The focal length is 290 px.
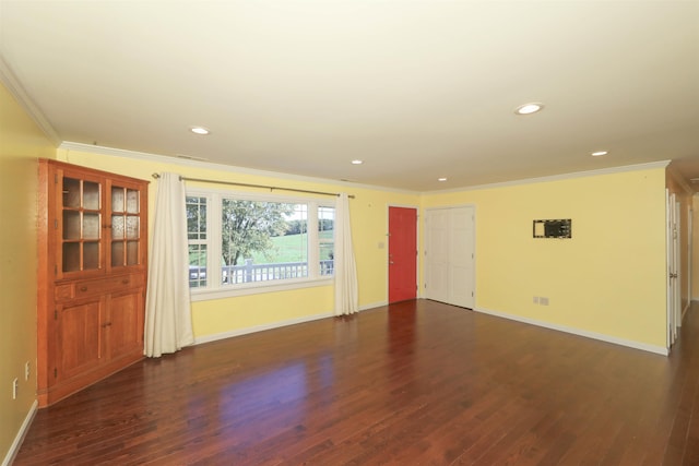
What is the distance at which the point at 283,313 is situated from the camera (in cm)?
469

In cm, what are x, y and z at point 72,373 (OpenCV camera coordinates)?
(-252, 128, 267)

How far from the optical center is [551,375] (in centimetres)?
306

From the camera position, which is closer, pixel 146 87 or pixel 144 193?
pixel 146 87

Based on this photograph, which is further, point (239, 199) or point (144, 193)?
point (239, 199)

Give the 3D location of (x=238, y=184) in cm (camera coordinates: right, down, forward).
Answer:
(-159, -69, 420)

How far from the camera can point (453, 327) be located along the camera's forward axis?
4602 mm

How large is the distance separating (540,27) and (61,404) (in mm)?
4243

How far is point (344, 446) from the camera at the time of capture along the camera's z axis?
6.72ft

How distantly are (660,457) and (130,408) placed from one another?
3.96m

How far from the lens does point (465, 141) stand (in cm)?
292

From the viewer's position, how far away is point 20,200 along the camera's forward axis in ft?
6.79

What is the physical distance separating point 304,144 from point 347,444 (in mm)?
2661

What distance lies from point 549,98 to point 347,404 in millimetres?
2816

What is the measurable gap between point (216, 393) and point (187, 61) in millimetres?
2693

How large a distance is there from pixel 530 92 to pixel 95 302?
413 centimetres

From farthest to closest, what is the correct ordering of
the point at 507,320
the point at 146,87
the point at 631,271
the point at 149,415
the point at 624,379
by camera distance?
the point at 507,320 > the point at 631,271 > the point at 624,379 > the point at 149,415 > the point at 146,87

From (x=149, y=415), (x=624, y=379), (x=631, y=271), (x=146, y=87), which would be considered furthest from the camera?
(x=631, y=271)

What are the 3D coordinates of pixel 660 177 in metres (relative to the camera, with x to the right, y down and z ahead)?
(3.90, -0.70, 3.68)

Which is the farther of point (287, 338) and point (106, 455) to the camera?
point (287, 338)

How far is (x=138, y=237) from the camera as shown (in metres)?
3.38

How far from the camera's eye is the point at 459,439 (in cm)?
213

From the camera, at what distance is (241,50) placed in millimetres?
1487
